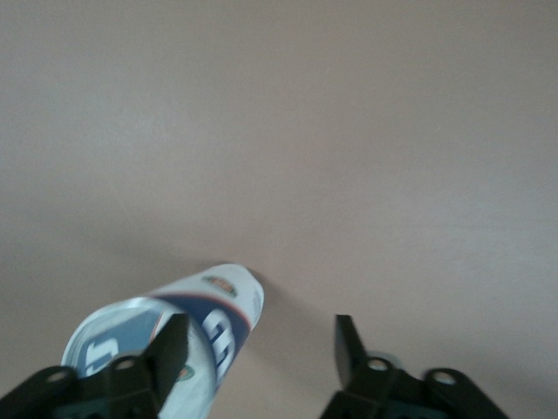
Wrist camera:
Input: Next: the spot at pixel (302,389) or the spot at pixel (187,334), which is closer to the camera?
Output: spot at pixel (187,334)
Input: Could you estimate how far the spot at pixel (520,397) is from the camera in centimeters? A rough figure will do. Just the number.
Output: 34
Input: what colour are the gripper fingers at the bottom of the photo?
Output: the gripper fingers are black.
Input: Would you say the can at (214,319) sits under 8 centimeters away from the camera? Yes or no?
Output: no
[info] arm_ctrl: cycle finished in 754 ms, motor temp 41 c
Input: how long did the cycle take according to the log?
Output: the cycle took 754 ms.
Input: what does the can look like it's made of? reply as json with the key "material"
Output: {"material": "metal"}
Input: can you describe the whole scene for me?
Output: a white and blue can with some lettering on it sits near the left gripper finger. two black gripper fingers poke in from the bottom edge, and the rest of the view is a plain, empty greyish-beige surface.
